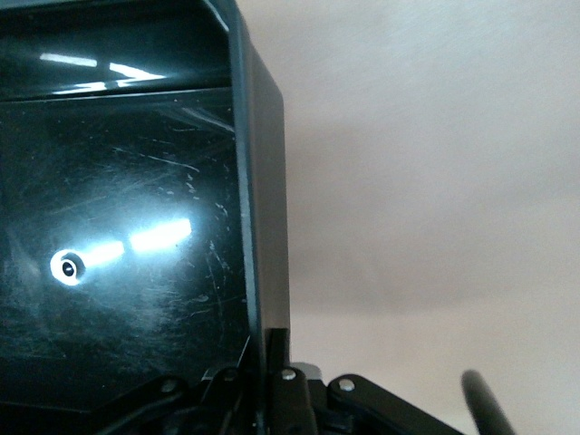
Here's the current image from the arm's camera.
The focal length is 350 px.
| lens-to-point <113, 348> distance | 24.0cm |
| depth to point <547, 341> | 33.3cm |
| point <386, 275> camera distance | 33.0cm |
